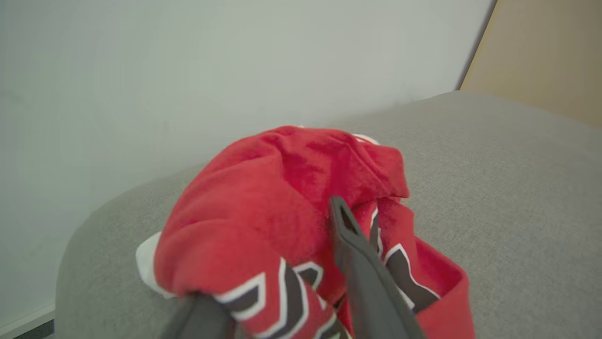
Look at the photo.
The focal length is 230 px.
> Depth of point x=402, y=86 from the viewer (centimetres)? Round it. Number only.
65
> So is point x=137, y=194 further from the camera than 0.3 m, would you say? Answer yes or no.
No
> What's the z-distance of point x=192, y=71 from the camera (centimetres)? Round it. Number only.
34
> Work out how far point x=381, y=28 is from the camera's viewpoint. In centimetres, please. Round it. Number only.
50
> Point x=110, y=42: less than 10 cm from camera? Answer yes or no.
No
